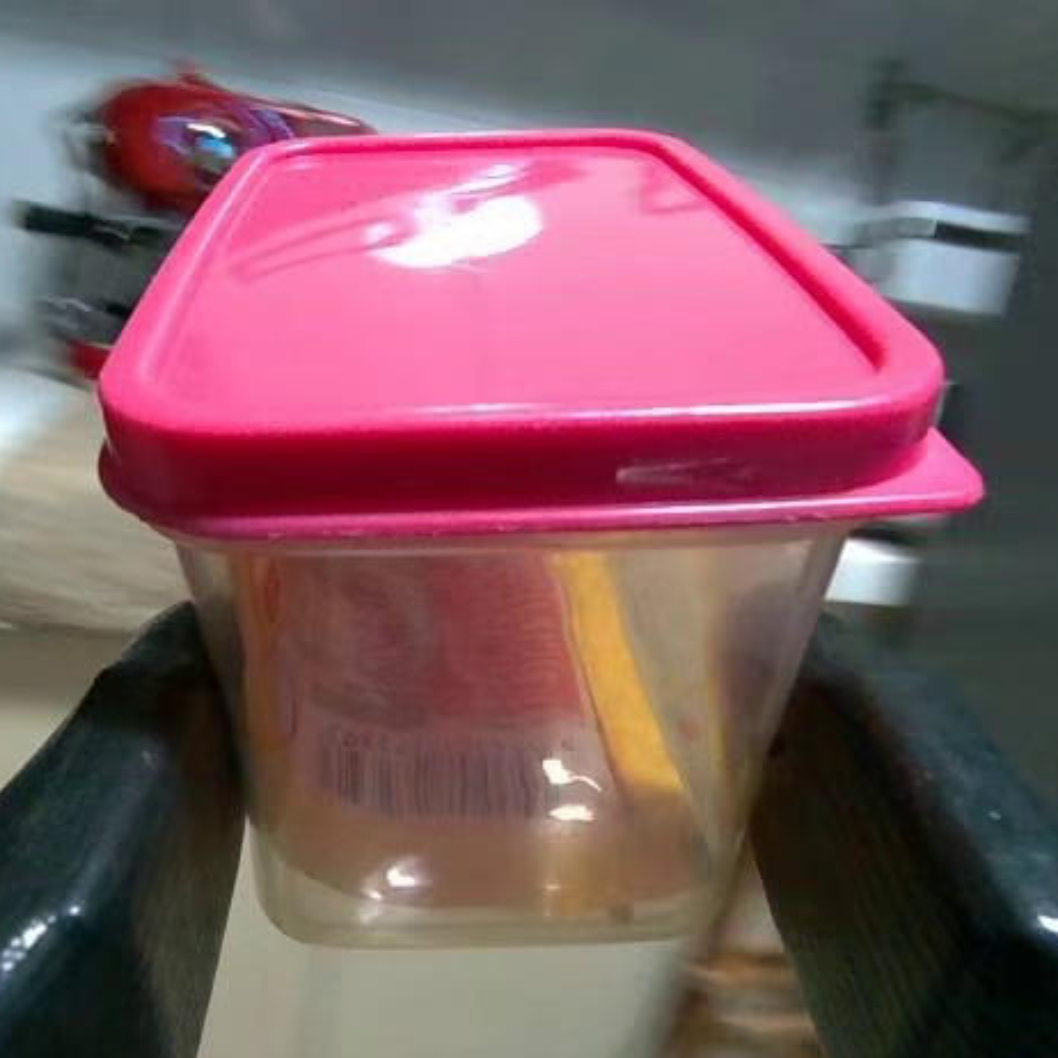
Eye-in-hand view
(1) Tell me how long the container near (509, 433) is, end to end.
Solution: About 9.3cm.
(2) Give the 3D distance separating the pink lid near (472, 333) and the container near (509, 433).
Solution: About 1.7cm.
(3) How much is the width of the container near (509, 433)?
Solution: About 6.5cm.
